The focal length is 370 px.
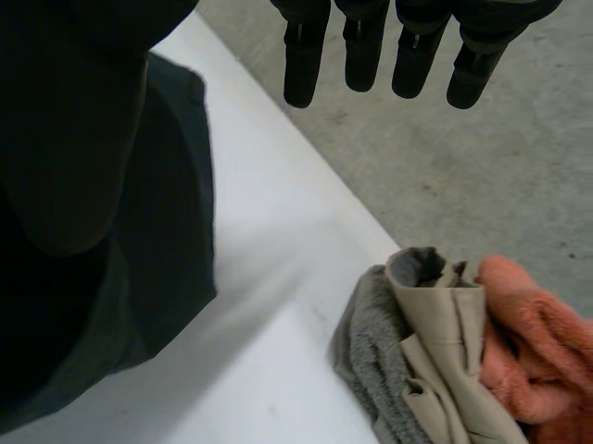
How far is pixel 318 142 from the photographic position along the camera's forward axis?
0.699 metres

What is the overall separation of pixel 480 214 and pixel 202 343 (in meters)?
0.554

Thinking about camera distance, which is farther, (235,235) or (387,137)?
(387,137)

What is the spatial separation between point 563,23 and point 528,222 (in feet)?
0.980

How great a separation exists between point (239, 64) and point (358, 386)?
62.4 cm

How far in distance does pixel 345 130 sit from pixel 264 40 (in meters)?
0.234

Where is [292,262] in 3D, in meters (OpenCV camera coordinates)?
(-0.001, 0.043, 0.361)

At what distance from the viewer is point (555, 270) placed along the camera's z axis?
0.598 meters

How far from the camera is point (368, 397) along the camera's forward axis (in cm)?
28.7

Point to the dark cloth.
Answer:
(168, 232)

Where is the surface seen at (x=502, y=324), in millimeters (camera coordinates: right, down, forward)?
(145, 73, 250)

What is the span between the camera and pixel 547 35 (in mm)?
535

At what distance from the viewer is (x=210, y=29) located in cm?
72.5

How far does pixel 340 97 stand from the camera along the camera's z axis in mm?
666

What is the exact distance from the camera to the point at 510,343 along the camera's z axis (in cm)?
24.6

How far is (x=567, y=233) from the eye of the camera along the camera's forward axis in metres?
0.580

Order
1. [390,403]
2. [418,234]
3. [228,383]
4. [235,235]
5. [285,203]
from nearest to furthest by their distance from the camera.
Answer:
[228,383]
[390,403]
[235,235]
[285,203]
[418,234]

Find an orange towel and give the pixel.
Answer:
(537,351)
